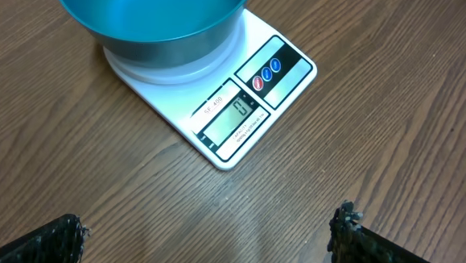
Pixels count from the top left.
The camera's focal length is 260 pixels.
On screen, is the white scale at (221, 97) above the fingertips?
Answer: yes
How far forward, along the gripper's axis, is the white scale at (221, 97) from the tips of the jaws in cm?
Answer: 18 cm
